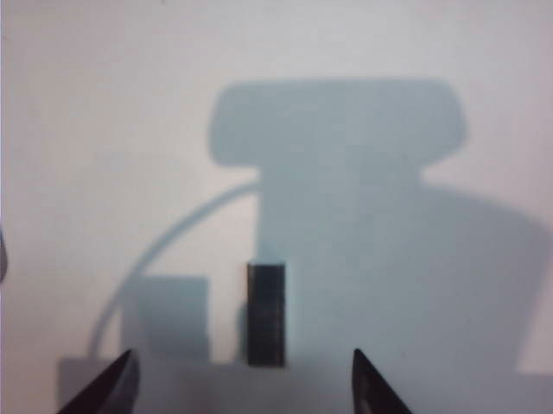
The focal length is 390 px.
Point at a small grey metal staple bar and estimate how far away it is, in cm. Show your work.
Location: (265, 313)
Edges: (264, 366), (266, 263)
Span in the image = √((266 − 264)² + (366 − 263)²) = 103 px
True span ≈ 3.5 cm
Distance from the camera = focal length × true span / span in the image = 390 × 3.5 / 103 = 13.3 cm
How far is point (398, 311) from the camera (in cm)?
13.4
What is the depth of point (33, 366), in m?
0.143
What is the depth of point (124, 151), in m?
0.137
